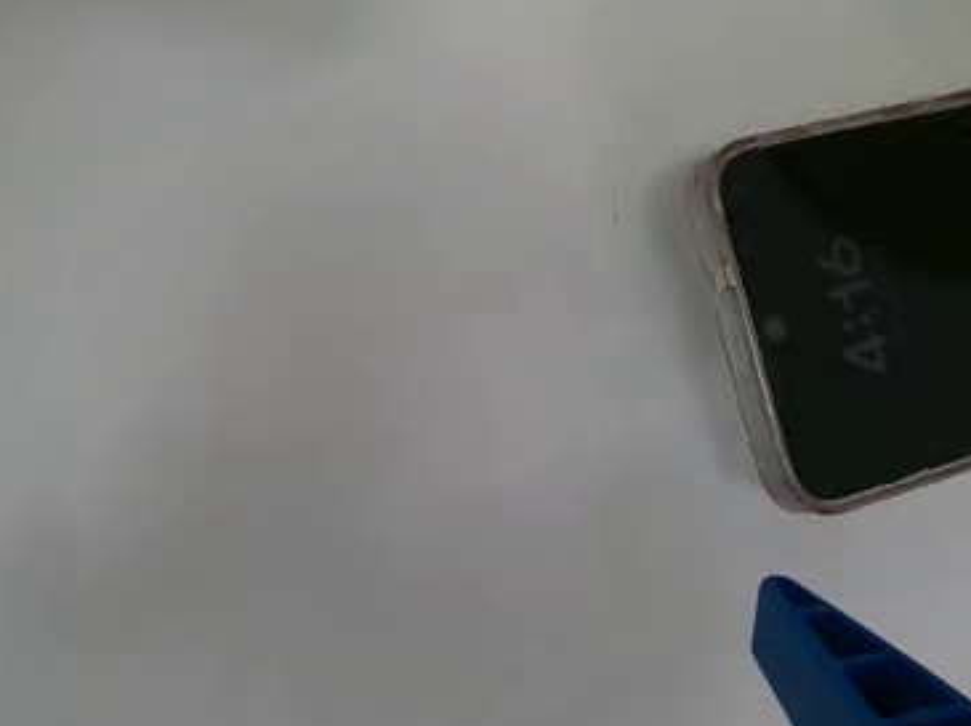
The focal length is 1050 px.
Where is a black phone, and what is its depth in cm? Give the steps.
Location: (868, 304)
Endpoints: (846, 121), (922, 482)
Apparent size = sqrt((922 - 846)^2 + (482 - 121)^2) = 369 px
Real size ≈ 7.8 cm
Distance from the camera = focal length * real size / apparent size = 1050 * 7.8 / 369 = 22.2 cm
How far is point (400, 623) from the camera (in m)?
0.223
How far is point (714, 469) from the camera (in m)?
0.248
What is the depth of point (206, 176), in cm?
22.6
